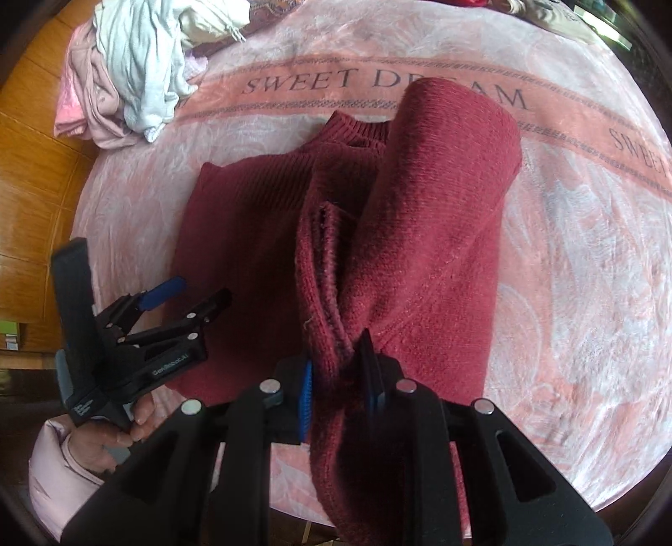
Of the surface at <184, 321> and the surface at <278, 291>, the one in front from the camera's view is the surface at <184, 321>.
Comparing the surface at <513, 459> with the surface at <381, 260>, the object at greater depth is the surface at <381, 260>.
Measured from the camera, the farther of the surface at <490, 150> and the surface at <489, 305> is the surface at <489, 305>.
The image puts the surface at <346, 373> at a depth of 10 cm.
